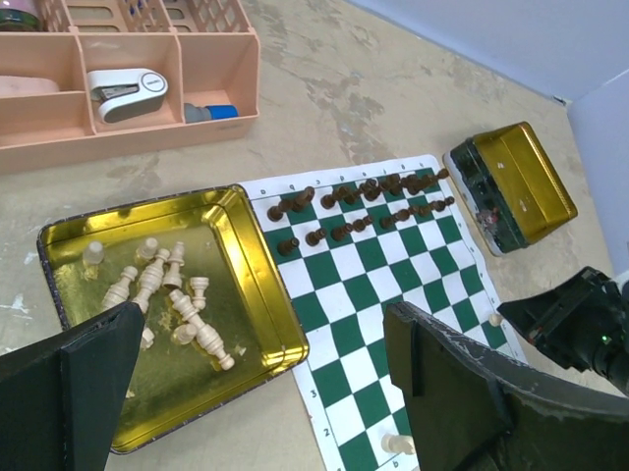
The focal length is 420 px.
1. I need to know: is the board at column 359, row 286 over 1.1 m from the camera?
No.
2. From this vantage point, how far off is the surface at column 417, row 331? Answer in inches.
The surface at column 417, row 331 sits about 4.8 in away.
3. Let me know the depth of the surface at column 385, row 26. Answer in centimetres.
67.7 cm, roughly.
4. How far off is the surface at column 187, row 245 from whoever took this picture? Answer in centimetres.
Depth: 38.5 cm.
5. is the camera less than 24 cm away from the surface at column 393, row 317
Yes.
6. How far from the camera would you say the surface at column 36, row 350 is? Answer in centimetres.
Approximately 9.2 cm.
